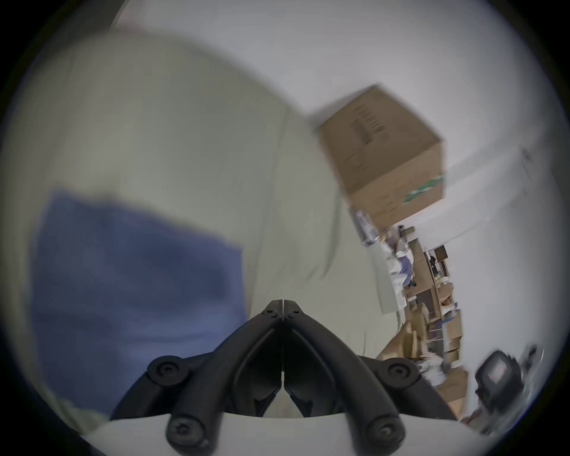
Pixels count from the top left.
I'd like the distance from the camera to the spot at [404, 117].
0.538 meters
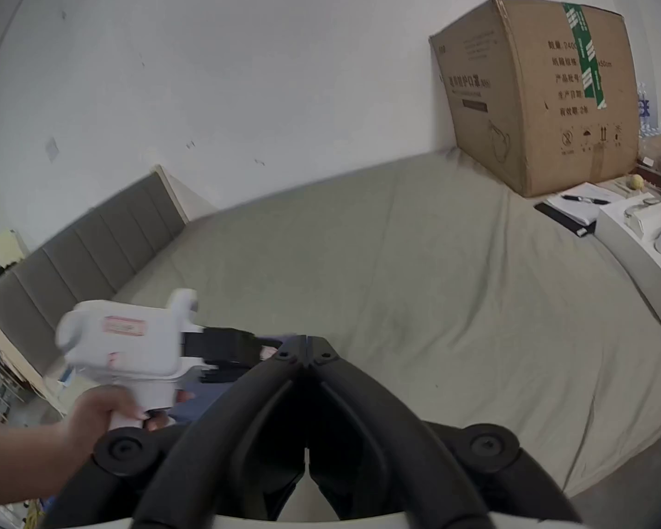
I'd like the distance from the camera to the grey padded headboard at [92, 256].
0.770 meters
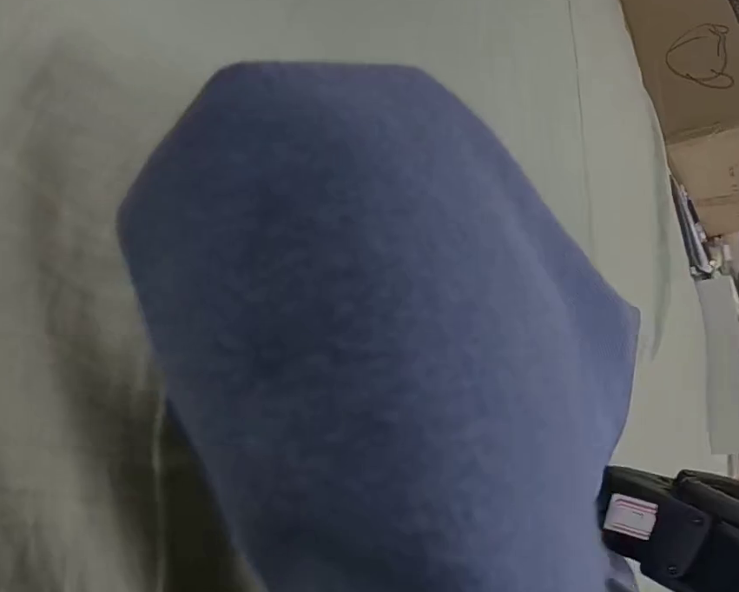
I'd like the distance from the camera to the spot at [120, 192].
0.091 meters
